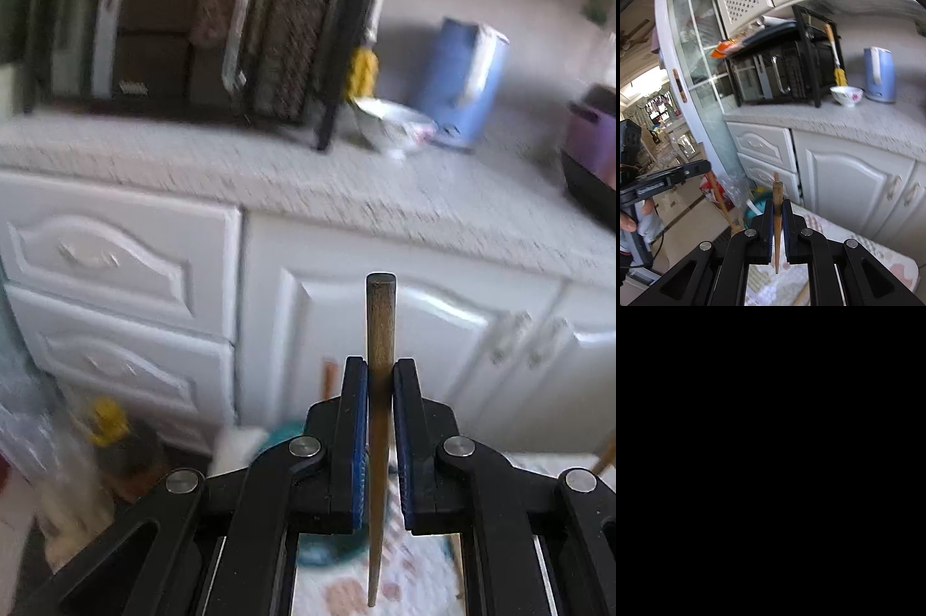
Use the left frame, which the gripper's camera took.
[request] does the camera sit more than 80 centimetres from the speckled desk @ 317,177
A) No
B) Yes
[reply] A
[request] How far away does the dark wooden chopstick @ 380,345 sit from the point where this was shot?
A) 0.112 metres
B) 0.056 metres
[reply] A
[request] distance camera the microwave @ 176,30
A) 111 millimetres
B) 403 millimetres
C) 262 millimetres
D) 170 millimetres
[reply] B
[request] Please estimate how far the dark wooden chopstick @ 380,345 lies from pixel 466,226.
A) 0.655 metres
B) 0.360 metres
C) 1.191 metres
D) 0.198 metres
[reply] B
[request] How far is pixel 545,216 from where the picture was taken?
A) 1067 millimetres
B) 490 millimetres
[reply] B
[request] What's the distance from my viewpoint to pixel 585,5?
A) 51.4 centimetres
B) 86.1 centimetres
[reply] A
